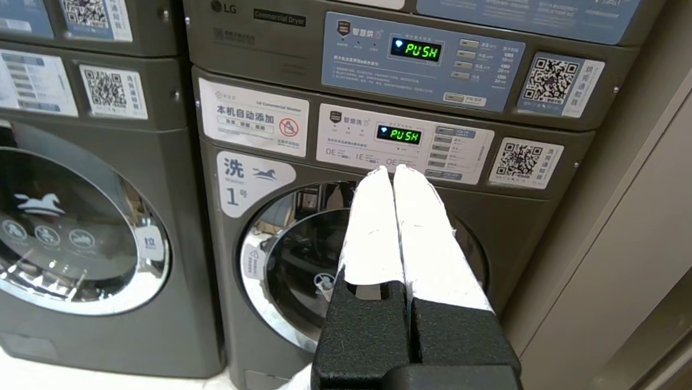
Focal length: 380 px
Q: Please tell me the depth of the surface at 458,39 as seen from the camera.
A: 21.1in
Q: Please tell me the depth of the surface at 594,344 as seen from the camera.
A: 32.9in
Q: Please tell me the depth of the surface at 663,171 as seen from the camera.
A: 24.0in
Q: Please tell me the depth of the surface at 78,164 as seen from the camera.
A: 30.9in
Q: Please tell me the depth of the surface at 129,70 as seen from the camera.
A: 26.1in
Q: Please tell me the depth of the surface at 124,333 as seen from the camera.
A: 43.0in
